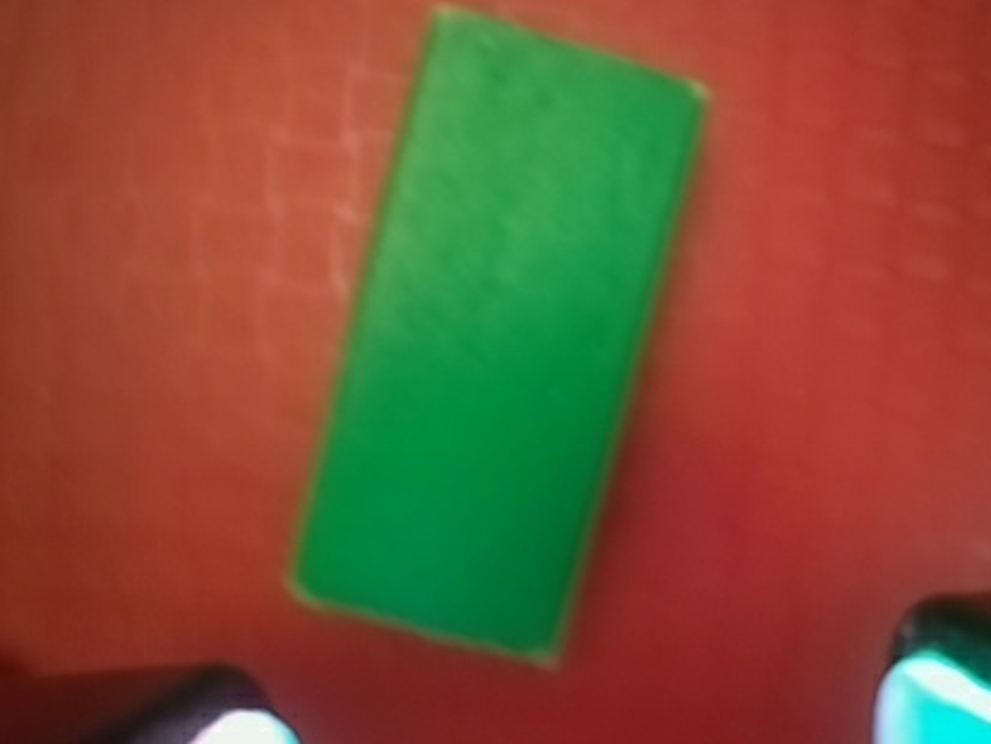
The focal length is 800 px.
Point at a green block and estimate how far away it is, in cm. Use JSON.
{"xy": [543, 150], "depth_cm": 7.7}
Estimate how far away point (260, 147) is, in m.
0.091
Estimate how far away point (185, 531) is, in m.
0.094
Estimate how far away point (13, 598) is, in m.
0.093
